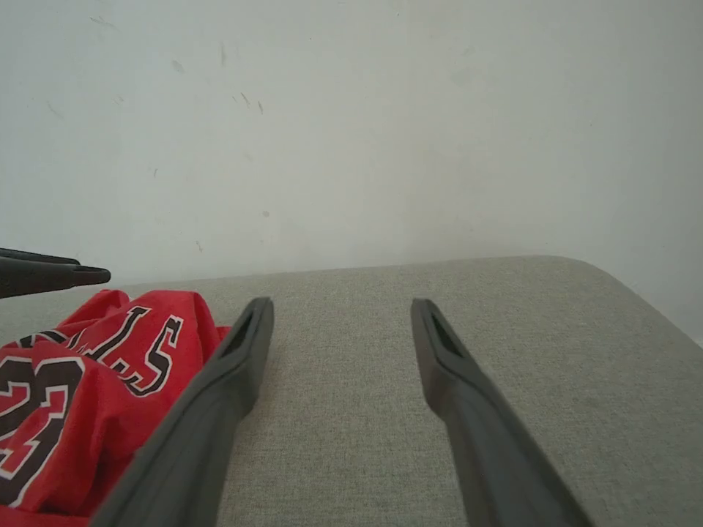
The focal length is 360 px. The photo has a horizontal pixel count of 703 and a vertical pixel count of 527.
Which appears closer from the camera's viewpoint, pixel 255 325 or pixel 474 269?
pixel 255 325

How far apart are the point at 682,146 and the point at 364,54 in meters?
0.46

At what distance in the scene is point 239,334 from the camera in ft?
0.30

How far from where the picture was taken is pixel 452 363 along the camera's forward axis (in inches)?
3.20

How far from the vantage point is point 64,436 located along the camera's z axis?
0.559 ft

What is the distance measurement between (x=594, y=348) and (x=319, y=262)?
40.5cm

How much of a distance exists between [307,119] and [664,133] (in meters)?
0.49

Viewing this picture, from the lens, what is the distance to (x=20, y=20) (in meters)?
0.44

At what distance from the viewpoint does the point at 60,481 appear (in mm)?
163

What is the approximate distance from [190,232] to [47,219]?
246 mm

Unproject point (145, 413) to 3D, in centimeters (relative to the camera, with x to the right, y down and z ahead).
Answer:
(-11.8, 8.6, 20.2)

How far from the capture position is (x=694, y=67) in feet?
1.47

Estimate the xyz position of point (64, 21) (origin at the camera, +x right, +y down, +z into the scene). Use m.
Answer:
(-0.371, -0.313, 0.439)

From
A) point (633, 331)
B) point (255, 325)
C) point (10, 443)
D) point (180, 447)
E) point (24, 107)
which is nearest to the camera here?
point (180, 447)

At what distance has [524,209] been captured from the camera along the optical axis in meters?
0.55

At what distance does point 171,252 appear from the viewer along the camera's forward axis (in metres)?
0.61

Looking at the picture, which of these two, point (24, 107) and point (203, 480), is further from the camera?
point (24, 107)
